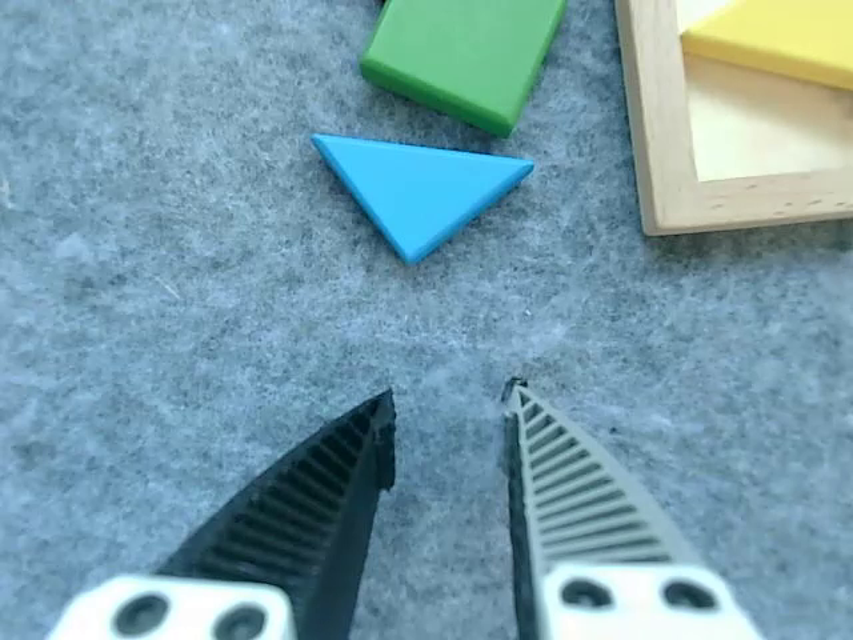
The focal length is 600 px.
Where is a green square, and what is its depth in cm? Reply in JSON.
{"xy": [460, 56], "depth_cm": 12.2}
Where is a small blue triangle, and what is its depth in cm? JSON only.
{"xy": [419, 194], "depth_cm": 12.2}
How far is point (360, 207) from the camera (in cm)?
12.9
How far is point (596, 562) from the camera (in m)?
0.078
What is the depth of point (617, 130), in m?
0.131
